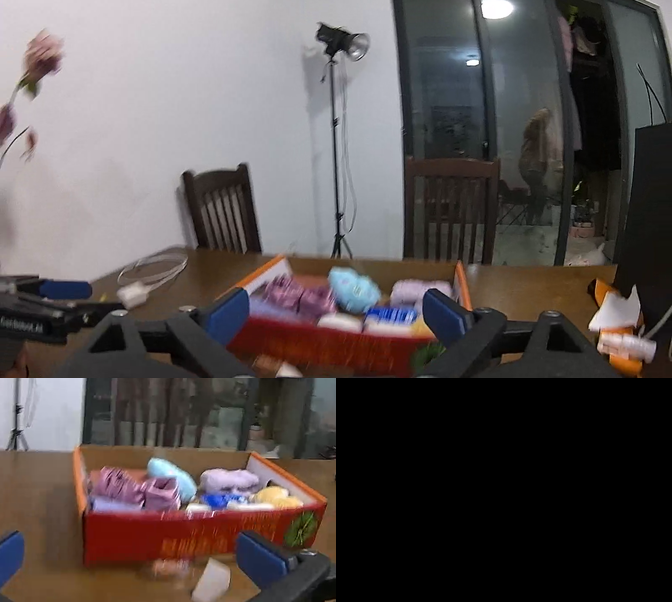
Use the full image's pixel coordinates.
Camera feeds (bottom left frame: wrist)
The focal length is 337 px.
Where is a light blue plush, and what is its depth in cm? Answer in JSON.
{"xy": [172, 472], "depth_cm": 50.1}
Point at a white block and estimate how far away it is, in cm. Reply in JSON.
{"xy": [210, 584], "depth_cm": 31.4}
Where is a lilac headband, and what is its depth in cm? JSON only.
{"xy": [229, 476], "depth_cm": 54.8}
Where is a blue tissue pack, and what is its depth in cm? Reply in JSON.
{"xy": [216, 499], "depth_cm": 48.7}
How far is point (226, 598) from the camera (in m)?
0.318
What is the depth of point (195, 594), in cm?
31.6
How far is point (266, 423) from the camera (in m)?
2.524
